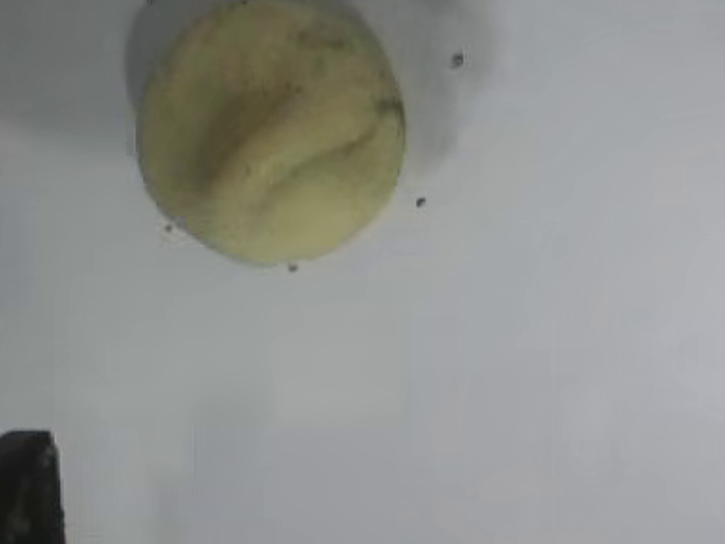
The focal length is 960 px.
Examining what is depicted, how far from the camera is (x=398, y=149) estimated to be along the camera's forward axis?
0.223 metres

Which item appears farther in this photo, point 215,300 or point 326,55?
point 215,300

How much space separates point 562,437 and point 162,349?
0.357 ft

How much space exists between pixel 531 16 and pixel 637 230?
0.059 m

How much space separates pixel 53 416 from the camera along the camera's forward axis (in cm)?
27.1

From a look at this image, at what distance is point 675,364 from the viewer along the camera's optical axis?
0.804ft

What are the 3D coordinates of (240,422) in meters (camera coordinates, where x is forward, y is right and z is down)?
(0.264, -0.033, 0.041)

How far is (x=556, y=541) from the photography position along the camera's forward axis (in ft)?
0.854

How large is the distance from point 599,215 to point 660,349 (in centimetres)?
3.8

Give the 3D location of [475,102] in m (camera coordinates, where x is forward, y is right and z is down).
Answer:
(0.236, 0.028, -0.042)

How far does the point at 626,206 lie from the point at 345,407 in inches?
3.56

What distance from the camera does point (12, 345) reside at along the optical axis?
0.267m

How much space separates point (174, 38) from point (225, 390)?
9.3 centimetres

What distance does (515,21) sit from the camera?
0.231m

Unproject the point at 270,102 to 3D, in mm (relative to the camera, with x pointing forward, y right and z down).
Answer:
(206, -20, -36)

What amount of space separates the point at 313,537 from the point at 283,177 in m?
0.111

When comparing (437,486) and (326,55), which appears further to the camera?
(437,486)

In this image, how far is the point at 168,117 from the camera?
21.6 cm

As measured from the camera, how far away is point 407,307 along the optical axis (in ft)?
0.823

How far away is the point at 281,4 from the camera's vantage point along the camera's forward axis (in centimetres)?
21.5
